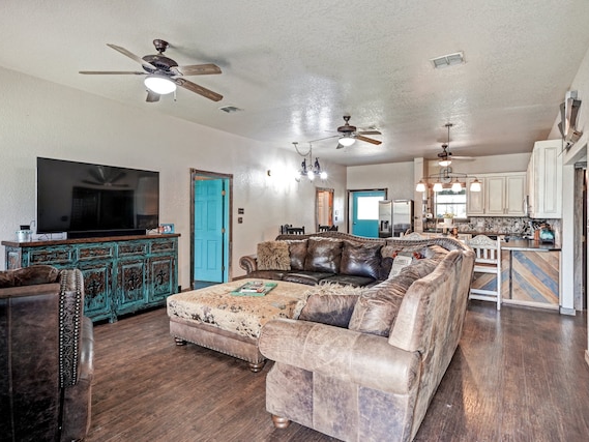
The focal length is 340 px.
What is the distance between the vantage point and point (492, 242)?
183 inches

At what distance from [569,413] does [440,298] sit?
1299 mm

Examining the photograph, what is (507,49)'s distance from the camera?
2.98m

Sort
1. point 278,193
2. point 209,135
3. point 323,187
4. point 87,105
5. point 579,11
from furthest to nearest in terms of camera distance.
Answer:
point 323,187 > point 278,193 > point 209,135 > point 87,105 > point 579,11

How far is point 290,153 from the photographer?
780 cm

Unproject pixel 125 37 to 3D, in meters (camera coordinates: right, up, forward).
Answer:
(-1.44, 1.56, 2.93)

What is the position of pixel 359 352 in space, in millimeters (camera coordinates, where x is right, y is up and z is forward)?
(326, -656, 1684)

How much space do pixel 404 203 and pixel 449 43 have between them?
236 inches

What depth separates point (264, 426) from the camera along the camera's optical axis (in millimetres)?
2052

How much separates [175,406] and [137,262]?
241 centimetres

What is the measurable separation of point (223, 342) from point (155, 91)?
90.3 inches

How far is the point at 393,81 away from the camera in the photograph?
3745mm

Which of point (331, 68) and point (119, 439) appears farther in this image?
point (331, 68)

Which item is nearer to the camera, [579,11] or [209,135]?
[579,11]

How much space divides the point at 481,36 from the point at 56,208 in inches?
177

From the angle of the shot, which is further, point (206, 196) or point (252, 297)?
point (206, 196)

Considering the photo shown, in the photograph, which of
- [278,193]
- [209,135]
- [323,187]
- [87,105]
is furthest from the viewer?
[323,187]

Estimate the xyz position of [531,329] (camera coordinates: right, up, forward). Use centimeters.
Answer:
(268, -123, 377)

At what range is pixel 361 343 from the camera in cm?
171

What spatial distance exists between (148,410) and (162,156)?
3.80 metres

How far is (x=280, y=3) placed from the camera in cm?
240

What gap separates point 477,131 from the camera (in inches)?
233

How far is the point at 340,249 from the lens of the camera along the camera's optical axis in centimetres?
468
